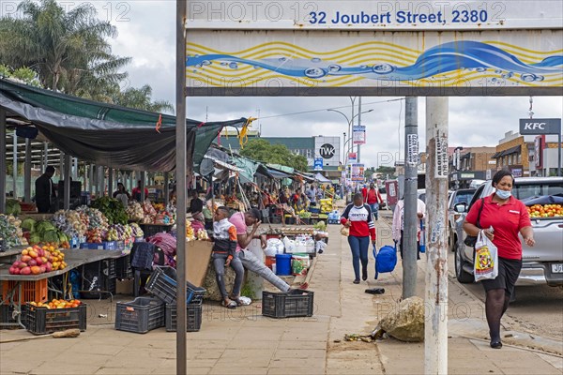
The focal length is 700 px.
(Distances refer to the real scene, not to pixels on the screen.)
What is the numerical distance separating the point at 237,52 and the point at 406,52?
1.29 meters

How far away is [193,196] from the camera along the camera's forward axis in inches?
862

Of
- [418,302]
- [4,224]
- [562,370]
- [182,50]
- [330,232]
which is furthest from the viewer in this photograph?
[330,232]

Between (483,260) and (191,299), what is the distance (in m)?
3.64

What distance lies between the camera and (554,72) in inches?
209

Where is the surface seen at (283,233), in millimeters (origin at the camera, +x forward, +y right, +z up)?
(17812, 60, -1182)

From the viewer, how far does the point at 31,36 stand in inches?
1757

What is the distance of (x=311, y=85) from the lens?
210 inches

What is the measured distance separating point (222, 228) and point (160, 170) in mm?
5526

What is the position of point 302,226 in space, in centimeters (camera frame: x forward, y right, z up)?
(2744, 83, -153)

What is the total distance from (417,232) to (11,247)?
19.7ft

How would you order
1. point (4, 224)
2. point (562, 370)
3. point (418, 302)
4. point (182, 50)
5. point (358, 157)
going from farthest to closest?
point (358, 157)
point (4, 224)
point (418, 302)
point (562, 370)
point (182, 50)

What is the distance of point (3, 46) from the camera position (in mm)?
44062

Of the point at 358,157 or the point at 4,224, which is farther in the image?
the point at 358,157

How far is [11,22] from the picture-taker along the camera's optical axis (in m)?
45.3

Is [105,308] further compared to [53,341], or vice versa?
[105,308]

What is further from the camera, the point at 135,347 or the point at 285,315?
the point at 285,315

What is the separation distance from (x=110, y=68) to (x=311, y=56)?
48.7 metres

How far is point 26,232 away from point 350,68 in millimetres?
7557

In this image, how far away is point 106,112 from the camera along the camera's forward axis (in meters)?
10.4

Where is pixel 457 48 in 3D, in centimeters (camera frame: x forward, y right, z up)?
(532, 134, 106)

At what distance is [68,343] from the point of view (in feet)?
25.8

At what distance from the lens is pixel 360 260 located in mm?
14203
